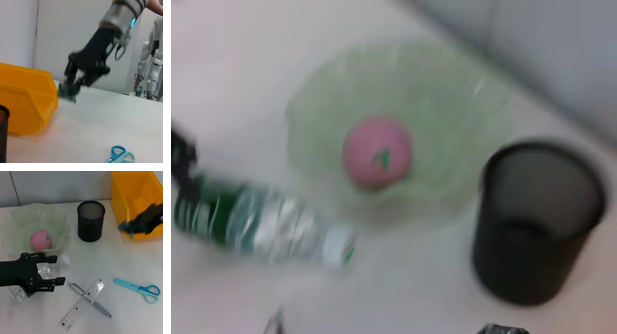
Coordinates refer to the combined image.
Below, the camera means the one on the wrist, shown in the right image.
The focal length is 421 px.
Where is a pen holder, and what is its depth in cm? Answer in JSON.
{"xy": [539, 223], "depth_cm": 34.1}
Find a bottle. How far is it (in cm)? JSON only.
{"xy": [262, 223], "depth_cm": 34.7}
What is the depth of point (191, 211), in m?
0.353
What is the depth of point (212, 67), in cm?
57.7
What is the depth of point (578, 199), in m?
0.295
